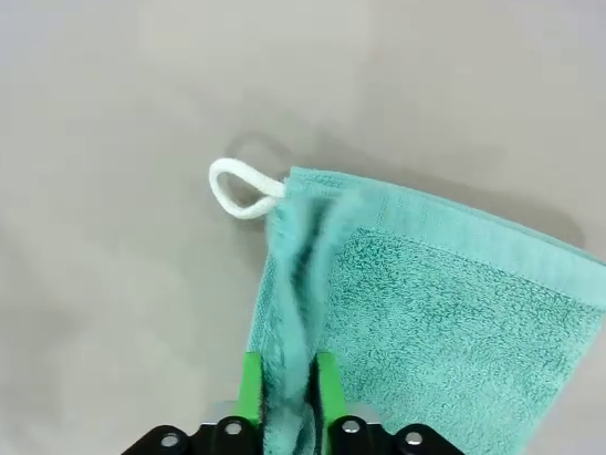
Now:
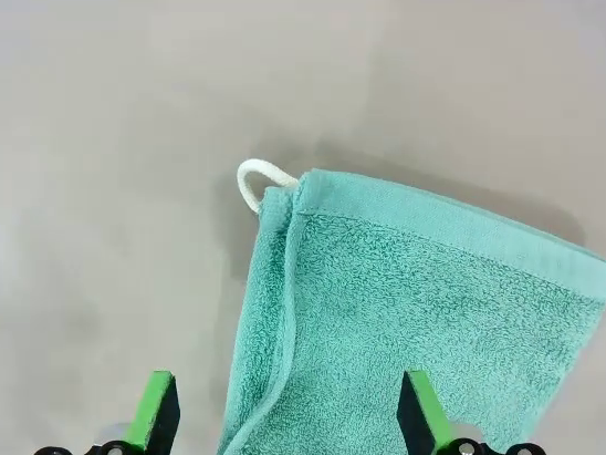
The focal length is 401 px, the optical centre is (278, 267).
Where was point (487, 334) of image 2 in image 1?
[481, 343]
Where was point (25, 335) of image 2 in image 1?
[3, 342]
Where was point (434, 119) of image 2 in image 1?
[428, 113]
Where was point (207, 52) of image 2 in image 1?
[184, 43]
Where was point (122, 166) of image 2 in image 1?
[95, 166]
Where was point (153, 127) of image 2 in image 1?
[127, 125]
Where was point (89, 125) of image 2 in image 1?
[60, 123]
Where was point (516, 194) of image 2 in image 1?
[515, 194]
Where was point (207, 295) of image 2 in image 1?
[186, 301]
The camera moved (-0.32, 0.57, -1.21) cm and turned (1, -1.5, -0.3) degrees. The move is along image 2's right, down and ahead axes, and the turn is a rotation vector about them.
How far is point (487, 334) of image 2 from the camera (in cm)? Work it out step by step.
Same point in image 1: (481, 343)
Lens distortion: too large to triangulate
Estimated depth ~ 17.5 cm
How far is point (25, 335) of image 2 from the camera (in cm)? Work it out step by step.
Same point in image 1: (3, 342)
Lens distortion: too large to triangulate
Estimated depth ~ 23.5 cm
